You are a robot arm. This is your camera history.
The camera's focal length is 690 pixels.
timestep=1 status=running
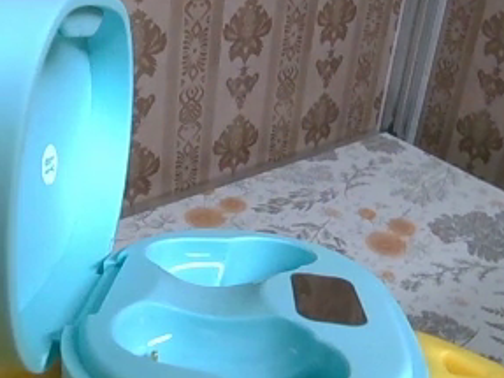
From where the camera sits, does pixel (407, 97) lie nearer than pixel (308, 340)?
no
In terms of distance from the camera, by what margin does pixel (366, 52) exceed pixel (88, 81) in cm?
78.7 centimetres
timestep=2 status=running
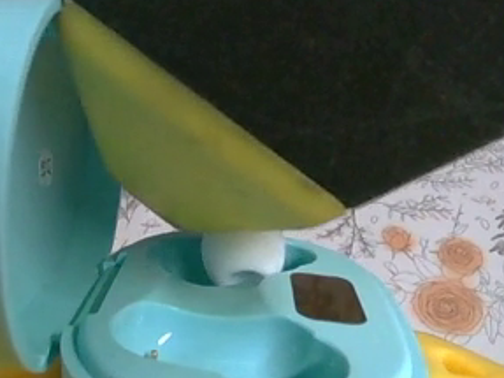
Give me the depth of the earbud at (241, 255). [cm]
8.6 centimetres
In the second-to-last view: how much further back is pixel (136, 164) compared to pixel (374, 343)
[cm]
63.2 centimetres
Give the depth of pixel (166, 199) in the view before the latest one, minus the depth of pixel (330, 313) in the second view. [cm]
66.6 centimetres
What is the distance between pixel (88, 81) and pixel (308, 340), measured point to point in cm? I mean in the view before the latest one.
4.9 centimetres
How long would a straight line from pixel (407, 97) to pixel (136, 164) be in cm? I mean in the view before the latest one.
42.1 centimetres
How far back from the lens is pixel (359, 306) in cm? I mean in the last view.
8.4 centimetres
